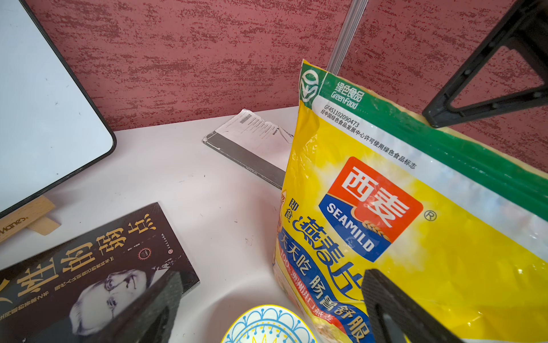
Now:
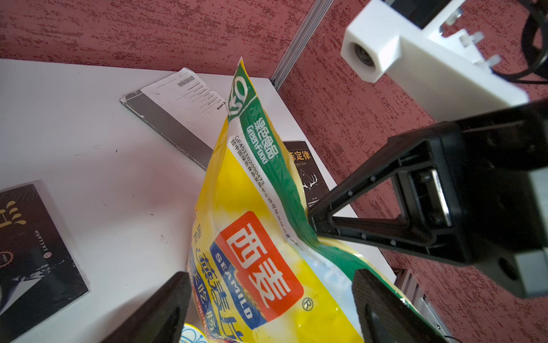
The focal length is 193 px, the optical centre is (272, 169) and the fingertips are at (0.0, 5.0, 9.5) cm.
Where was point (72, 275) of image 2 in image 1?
[187, 267]
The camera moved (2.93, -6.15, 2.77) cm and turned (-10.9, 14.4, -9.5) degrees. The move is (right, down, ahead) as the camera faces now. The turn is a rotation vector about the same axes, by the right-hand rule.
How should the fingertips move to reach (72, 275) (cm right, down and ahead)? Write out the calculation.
Match in image 1: (187, 267)
Lens distortion: small
Corrected for the turn = (187, 267) rotated by (10.9, -14.4, 9.5) degrees = (116, 216)
Parallax in y = 216 - 275 = -59 px
Pixels from centre = 216 - 169 = 47 px
Depth = (focal length * move down - pixels from centre * move ahead) / parallax = (193 * (-6.15) - 47 * 2.77) / (-59) = (-1186.95 - 130.19) / (-59) = -1317.14 / (-59) = 22.3 cm
Right of the camera ~ -23.2 cm
Down from the camera ~ 11.4 cm
Offset = (right, down, depth) - fingertips = (-23.2, 11.4, 22.3) - (0.0, 5.0, 9.5) = (-23.2, 6.4, 12.8) cm
Is that point where the fingertips would close? no
